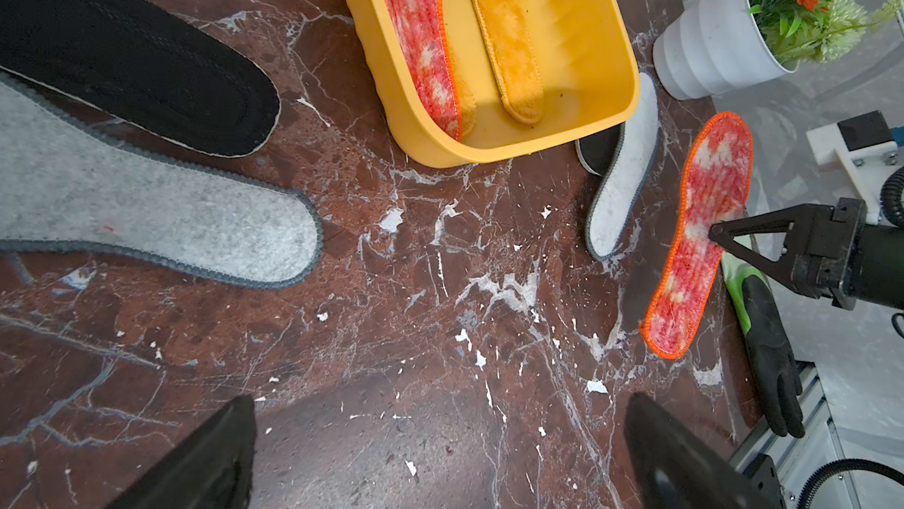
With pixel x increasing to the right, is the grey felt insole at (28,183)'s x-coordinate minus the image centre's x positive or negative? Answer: Negative
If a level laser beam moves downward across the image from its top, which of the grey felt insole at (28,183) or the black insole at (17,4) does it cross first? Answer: The black insole
